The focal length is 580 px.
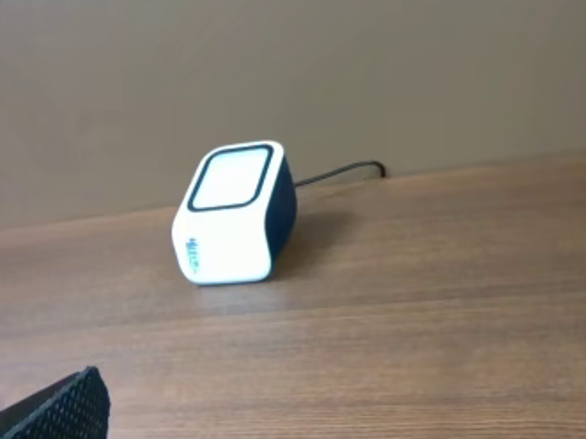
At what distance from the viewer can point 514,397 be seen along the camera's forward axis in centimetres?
32.2

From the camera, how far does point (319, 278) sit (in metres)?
0.496

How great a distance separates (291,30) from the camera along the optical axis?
587mm

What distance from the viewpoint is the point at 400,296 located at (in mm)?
439

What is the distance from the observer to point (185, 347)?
46.4 cm

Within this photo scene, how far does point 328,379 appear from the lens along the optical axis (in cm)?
38.3

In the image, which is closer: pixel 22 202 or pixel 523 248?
pixel 523 248

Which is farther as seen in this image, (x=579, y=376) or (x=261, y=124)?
(x=261, y=124)

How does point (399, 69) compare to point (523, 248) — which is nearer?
point (523, 248)

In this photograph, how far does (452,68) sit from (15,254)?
550 mm

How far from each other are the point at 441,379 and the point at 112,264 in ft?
1.308

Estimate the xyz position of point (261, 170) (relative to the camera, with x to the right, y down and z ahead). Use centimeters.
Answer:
(-2.7, -4.5, 53.9)

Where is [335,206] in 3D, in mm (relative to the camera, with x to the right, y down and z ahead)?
(47, -15, 612)

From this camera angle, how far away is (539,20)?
514mm

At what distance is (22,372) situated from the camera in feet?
1.641

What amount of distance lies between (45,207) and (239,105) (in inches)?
12.34

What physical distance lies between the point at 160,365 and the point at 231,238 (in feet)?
0.381
